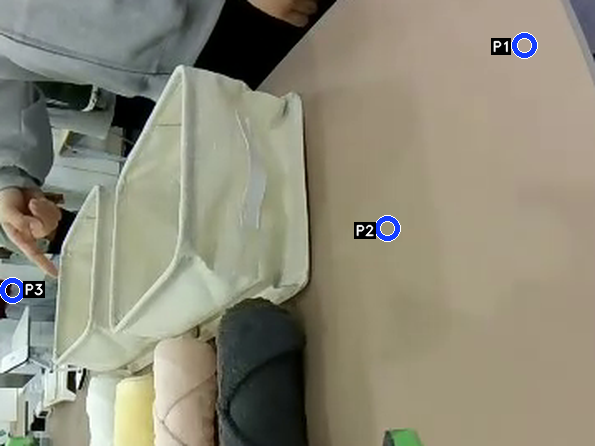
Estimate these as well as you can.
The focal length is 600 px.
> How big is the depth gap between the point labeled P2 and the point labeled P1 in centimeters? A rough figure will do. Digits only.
10
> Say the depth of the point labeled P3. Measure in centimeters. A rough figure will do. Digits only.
472
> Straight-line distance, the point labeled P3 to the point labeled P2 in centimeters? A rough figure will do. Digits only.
495
